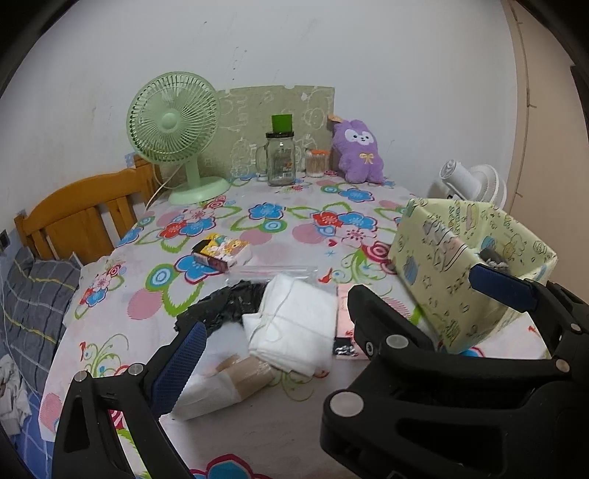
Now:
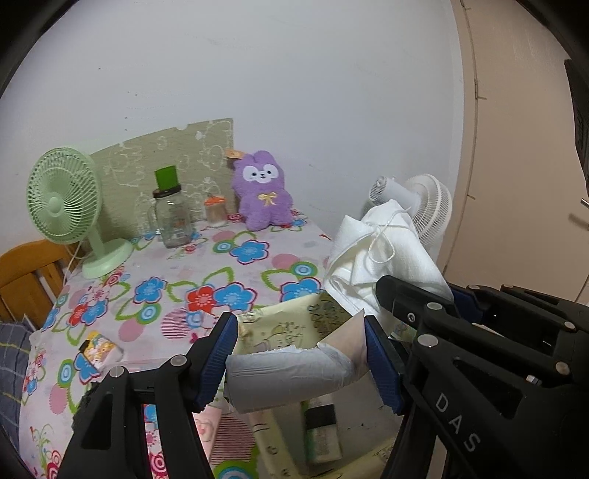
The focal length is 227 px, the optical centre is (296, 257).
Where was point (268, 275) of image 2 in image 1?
[380, 211]
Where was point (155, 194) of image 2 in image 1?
[269, 134]
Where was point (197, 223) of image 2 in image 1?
[296, 172]
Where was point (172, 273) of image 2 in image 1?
[286, 201]
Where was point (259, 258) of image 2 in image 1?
[367, 199]
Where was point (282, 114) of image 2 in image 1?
[374, 93]
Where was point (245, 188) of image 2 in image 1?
[347, 146]
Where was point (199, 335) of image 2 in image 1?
[336, 241]
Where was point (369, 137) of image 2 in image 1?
[440, 126]
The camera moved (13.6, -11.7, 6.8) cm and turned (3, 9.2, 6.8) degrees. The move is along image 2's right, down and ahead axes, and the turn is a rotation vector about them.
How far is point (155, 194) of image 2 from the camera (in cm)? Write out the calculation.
Same point in image 1: (269, 134)
Lens distortion: too large to triangulate
Depth ≈ 41.4 cm
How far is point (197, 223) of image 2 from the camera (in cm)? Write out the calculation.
Same point in image 1: (296, 172)
Lens distortion: too large to triangulate
Depth ≈ 59.6 cm
